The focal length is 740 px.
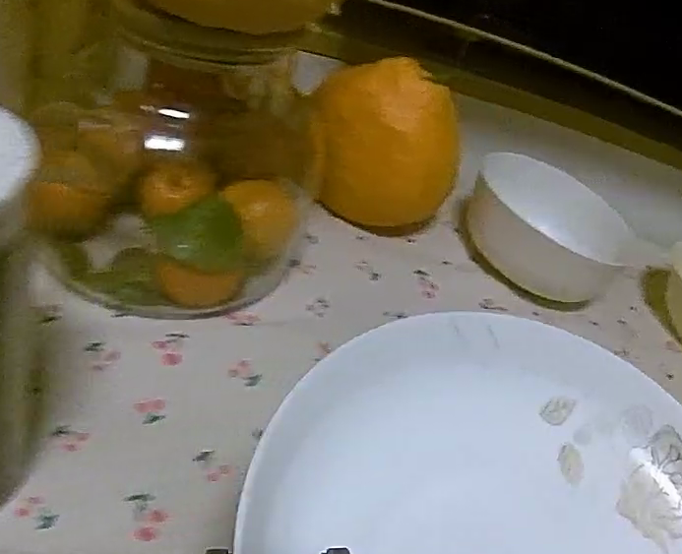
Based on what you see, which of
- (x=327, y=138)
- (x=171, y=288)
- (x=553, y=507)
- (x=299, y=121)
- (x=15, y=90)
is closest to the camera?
(x=553, y=507)

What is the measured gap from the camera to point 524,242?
0.407 meters

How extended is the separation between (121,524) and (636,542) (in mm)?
166

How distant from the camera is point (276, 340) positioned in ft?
1.050

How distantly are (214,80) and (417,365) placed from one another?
143mm

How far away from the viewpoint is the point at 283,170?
345 mm

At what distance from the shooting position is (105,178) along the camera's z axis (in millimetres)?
273

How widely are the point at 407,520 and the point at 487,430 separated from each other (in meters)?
0.040

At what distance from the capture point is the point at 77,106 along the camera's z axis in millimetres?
271

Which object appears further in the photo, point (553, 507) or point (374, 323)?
point (374, 323)

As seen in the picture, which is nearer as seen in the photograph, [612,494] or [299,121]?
[612,494]

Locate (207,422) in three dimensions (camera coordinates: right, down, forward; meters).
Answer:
(-0.051, 0.055, 0.272)

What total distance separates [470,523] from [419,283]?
0.708 ft

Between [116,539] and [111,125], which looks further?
[111,125]

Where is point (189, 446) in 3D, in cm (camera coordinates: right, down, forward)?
(-5.6, 6.2, 26.1)

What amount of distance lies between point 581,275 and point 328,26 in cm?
22.2

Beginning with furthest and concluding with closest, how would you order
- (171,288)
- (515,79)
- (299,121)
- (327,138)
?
(515,79), (327,138), (299,121), (171,288)

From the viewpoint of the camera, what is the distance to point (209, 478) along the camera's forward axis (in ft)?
0.828

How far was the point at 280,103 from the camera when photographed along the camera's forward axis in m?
0.322

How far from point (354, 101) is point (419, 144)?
0.042 m

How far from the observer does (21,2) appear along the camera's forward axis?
23.4cm

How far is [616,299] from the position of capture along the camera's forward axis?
0.479 metres

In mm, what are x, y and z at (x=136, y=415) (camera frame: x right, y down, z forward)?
(-76, 51, 263)
